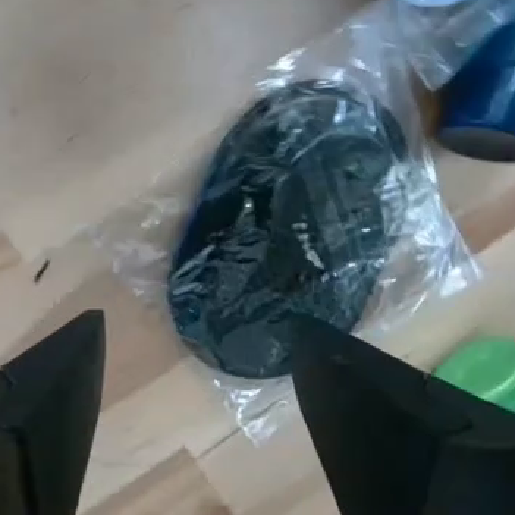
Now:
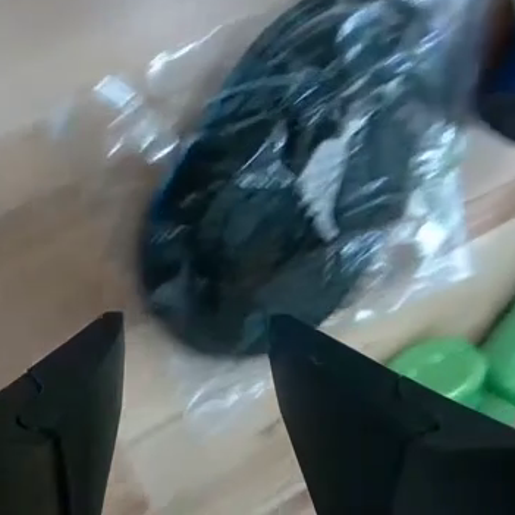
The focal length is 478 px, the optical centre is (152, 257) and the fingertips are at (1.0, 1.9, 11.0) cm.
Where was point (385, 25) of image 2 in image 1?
[316, 110]
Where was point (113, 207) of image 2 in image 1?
[145, 276]
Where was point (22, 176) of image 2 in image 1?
[79, 266]
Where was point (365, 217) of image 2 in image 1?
[350, 248]
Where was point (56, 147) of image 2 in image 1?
[97, 242]
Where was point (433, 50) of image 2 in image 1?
[363, 116]
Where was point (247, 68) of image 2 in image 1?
[218, 164]
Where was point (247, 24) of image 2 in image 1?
[208, 137]
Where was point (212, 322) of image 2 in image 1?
[239, 350]
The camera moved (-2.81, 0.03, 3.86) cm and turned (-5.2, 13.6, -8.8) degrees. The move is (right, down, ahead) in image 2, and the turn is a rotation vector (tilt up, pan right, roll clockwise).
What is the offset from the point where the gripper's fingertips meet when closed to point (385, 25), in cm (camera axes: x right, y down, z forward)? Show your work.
In image 1: (316, 110)
Lens distortion: small
Without the rotation = (316, 110) rotated by (5.2, -13.6, 8.8) degrees = (223, 89)
Disparity in x = 223 - 385 = -162 px
Pixels from centre = 223 - 152 = 71 px
Depth = (focal length * move right - pixels from centre * move ahead) / disparity = (478 * (-2.81) - 71 * 3.86) / (-162) = (-1343.18 - 274.06) / (-162) = -1617.24 / (-162) = 10.0 cm
Right of the camera = (x - centre x) * depth / focal length = (385 - 152) * 10.0 / 478 = 4.9 cm
Down from the camera = (y - centre y) * depth / focal length = (25 - 257) * 10.0 / 478 = -4.9 cm
Offset = (right, down, depth) - fingertips = (4.9, -4.9, 10.0) - (1.0, 1.9, 11.0) = (3.9, -6.8, -1.0) cm
Between the fingers? no
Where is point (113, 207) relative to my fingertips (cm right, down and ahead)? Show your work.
In image 1: (145, 276)
Lens distortion: small
Without the rotation = (145, 276) rotated by (5.2, -13.6, 8.8) degrees = (30, 222)
Disparity in x = 30 - 113 = -83 px
Pixels from centre = 30 - 152 = -122 px
Depth = (focal length * move right - pixels from centre * move ahead) / disparity = (478 * (-2.81) - (-122) * 3.86) / (-83) = (-1343.18 - (-470.92)) / (-83) = -872.26 / (-83) = 10.5 cm
Right of the camera = (x - centre x) * depth / focal length = (113 - 152) * 10.5 / 478 = -0.9 cm
Down from the camera = (y - centre y) * depth / focal length = (207 - 257) * 10.5 / 478 = -1.1 cm
Offset = (right, down, depth) - fingertips = (-0.9, -1.1, 10.5) - (1.0, 1.9, 11.0) = (-1.9, -3.0, -0.5) cm
Between the fingers? no
